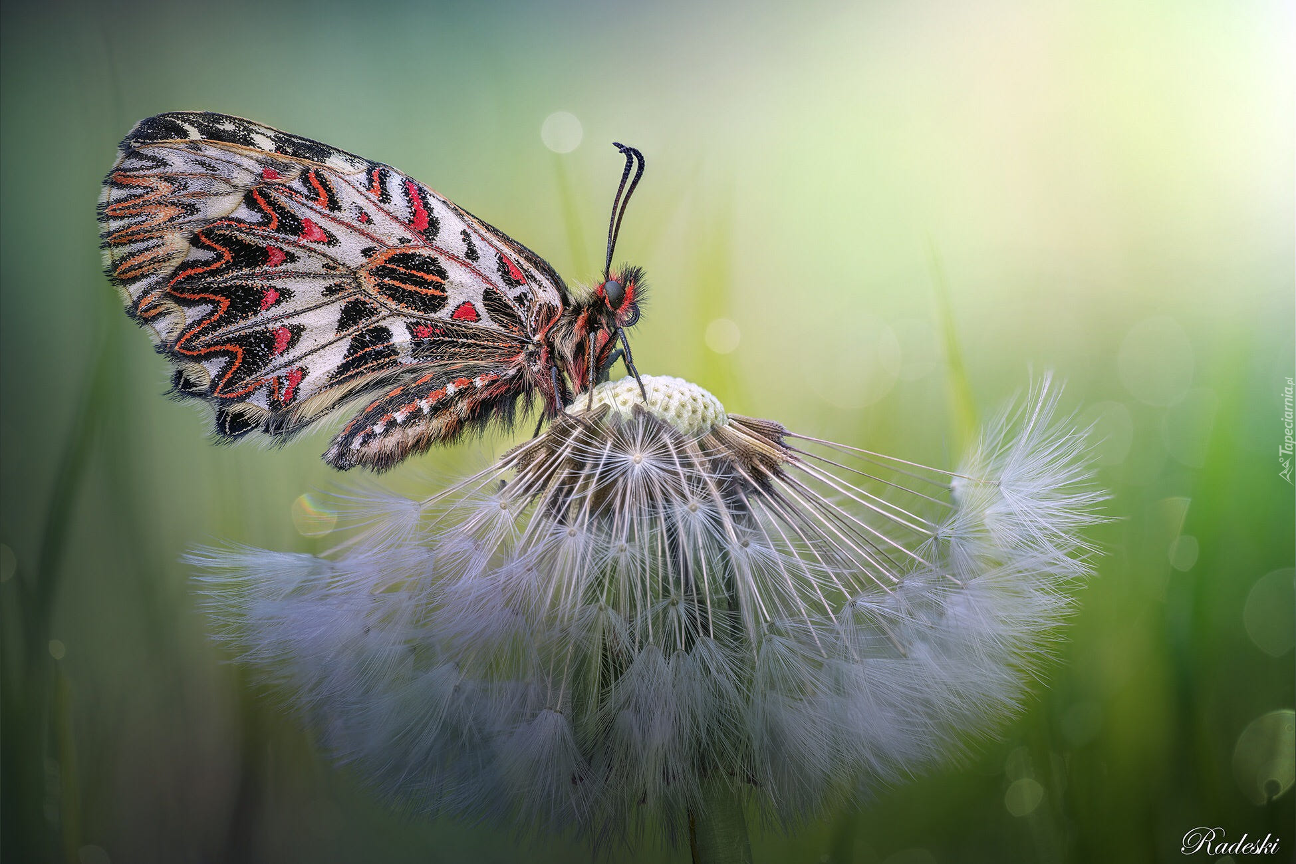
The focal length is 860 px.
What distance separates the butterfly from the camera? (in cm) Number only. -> 4.4
